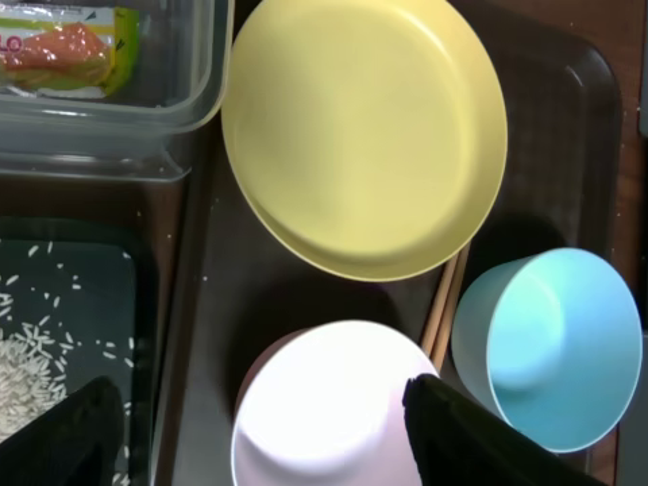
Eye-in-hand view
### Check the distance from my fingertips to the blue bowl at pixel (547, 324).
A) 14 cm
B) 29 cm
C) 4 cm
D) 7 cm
B

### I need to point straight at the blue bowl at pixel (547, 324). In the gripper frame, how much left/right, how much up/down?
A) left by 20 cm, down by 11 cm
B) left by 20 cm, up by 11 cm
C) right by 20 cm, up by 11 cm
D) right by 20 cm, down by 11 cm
D

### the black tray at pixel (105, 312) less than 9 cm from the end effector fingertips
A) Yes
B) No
B

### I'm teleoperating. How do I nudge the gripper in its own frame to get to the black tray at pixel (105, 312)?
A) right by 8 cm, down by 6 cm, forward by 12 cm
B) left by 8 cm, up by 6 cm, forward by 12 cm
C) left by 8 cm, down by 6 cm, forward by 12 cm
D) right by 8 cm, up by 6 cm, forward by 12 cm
C

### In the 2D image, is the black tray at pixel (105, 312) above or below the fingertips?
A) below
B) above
B

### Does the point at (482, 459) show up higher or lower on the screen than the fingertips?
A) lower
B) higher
A

